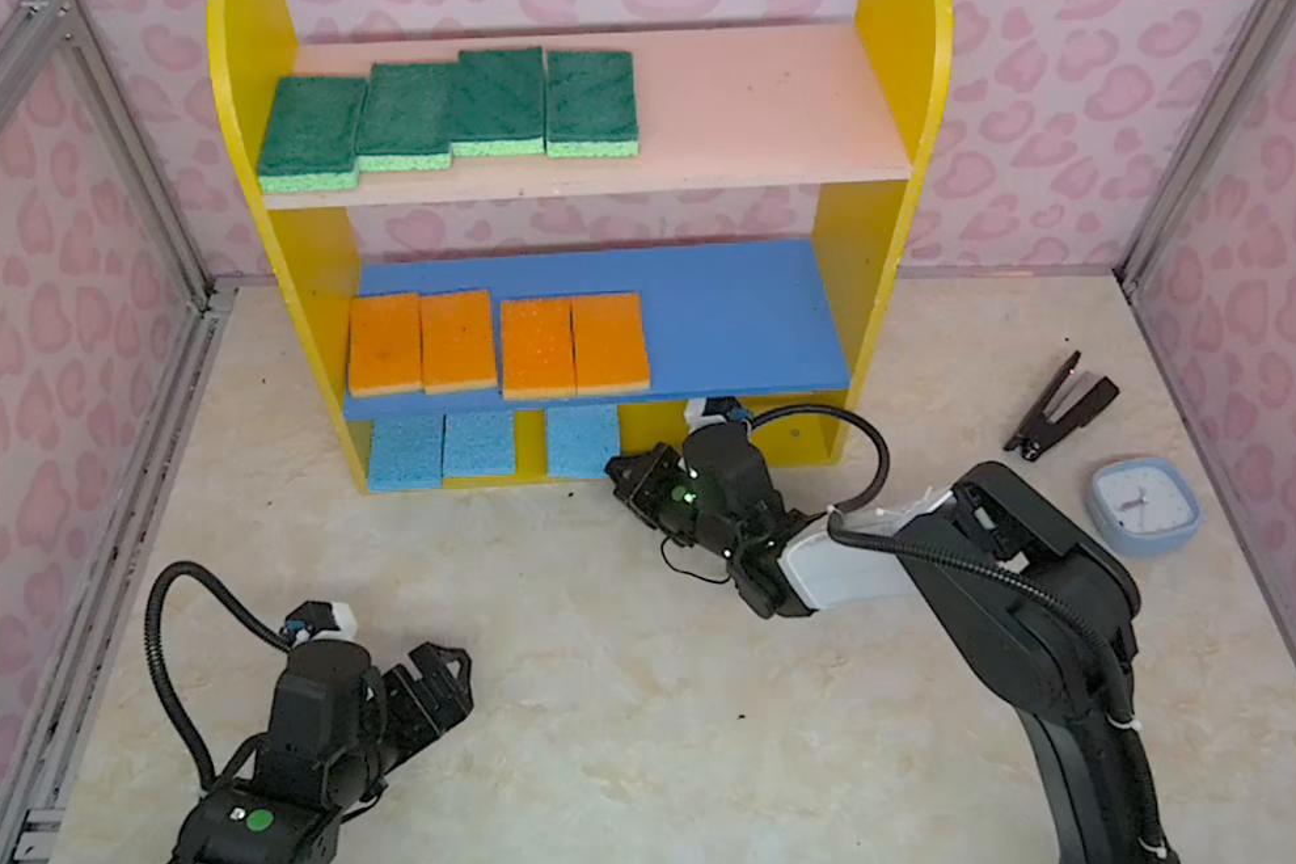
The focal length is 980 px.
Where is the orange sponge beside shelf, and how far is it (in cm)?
(611, 350), 95.4 cm
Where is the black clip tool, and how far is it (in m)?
(1084, 407), 1.069 m
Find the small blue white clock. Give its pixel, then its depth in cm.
(1140, 506), 97.8 cm
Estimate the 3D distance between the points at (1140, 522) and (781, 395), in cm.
37.5
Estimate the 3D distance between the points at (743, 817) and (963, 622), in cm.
35.4
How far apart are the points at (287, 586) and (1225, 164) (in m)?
1.111
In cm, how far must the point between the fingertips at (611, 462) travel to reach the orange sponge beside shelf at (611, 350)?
12.4
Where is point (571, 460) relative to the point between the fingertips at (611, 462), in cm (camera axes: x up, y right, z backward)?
0.2, -4.0, 0.8
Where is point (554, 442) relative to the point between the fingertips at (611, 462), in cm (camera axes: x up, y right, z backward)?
2.1, -5.7, 0.6
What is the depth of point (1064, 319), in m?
1.199
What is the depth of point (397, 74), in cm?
78.8
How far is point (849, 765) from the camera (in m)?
0.857
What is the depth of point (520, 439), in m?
1.054
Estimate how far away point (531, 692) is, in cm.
90.2
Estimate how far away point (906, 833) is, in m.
0.821
